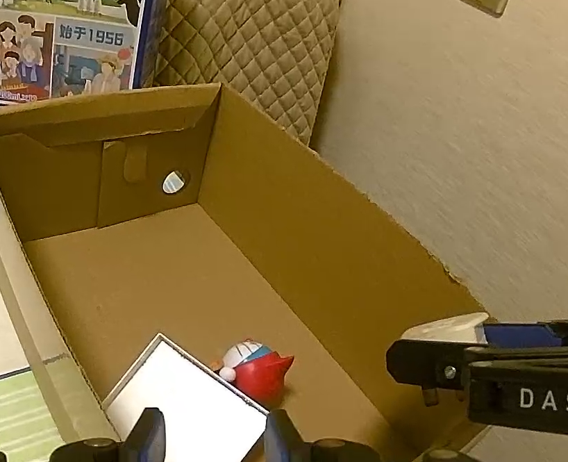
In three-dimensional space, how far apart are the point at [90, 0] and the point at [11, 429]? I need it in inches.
17.2 in.
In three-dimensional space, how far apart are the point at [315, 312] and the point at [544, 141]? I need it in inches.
19.7 in.
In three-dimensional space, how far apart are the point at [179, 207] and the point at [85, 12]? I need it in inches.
9.7 in.
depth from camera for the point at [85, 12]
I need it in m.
0.501 m.
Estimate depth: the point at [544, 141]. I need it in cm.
68.9 cm.
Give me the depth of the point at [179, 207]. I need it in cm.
48.8 cm.
